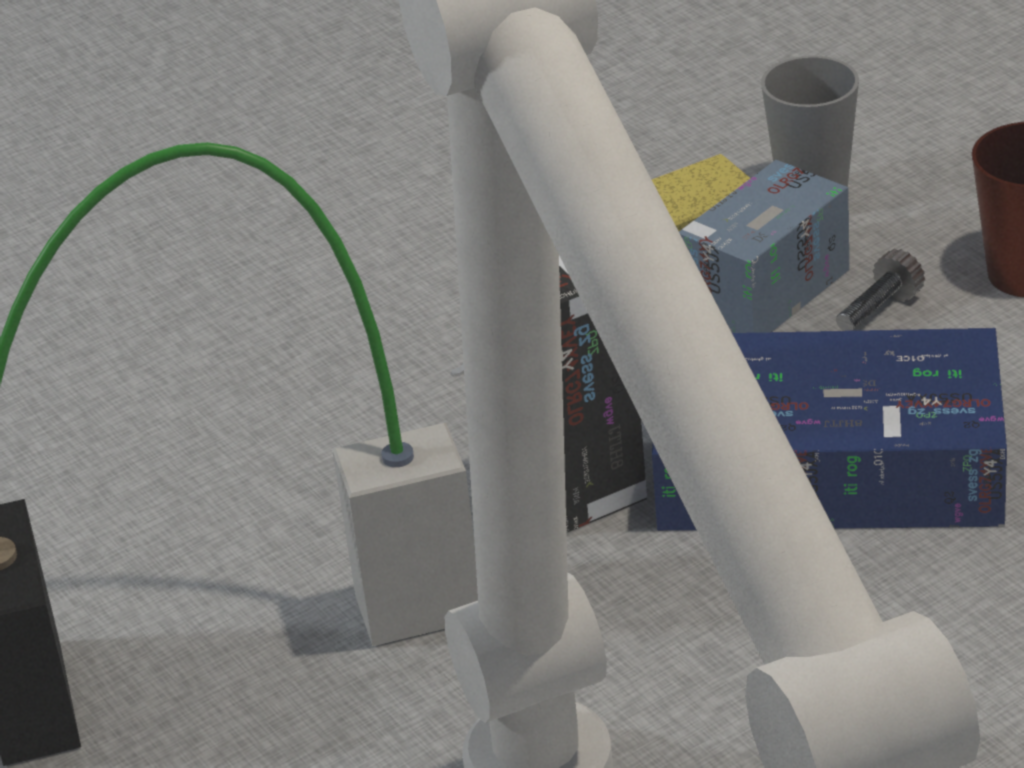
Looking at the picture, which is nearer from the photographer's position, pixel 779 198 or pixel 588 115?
pixel 588 115

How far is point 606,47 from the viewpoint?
2.466 metres

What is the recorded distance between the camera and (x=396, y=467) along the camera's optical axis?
5.937ft

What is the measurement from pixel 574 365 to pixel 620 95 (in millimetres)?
582

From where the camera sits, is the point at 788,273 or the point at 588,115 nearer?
the point at 588,115

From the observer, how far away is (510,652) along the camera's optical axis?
1651 mm

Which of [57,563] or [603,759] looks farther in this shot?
[57,563]

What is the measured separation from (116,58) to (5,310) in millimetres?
385

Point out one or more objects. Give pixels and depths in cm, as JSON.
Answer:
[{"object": "cup", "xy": [812, 114], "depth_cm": 215.4}]

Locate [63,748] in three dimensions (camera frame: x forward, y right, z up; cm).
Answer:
(181.3, -28.9, -23.5)

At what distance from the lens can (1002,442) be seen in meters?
1.877

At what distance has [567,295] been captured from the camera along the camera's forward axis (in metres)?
1.841

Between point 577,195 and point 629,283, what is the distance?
2.00 inches

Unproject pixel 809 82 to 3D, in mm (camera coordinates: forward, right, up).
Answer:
(2217, 235, 238)

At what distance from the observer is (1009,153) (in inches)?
83.57

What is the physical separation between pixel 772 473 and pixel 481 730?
0.567 metres

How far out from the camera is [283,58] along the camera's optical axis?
2499mm

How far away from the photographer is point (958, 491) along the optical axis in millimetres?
1898
